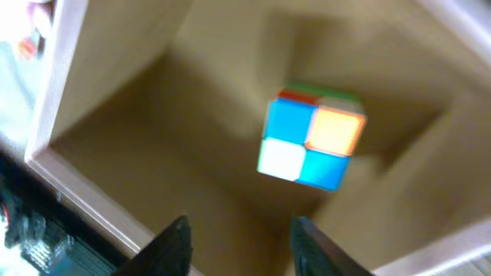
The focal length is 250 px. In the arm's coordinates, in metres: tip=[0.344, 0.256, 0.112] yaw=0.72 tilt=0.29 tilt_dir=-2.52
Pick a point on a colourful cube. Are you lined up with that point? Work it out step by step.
Colourful cube: pixel (316, 119)
Going straight down, the gripper lands at: (274, 153)
Offset right in the picture ≈ 0.022 m
Offset up in the picture ≈ 0.025 m
Picture right, in the arm's axes = (cos(yaw), sin(yaw)) = (cos(0.72), sin(0.72)) = (0.752, 0.659)
Picture up, in the arm's axes = (-sin(yaw), cos(yaw)) = (-0.659, 0.752)
Move = offset right × picture right + offset up × picture up = 0.022 × (0.752, 0.659) + 0.025 × (-0.659, 0.752) = (0.000, 0.033) m
New position = tip + move = (0.344, 0.256) + (0.000, 0.033) = (0.344, 0.289) m
Distance to move = √(0.000² + 0.033²) = 0.033 m
Lined up (within 0.02 m)? 0.033 ≥ 0.02, so no
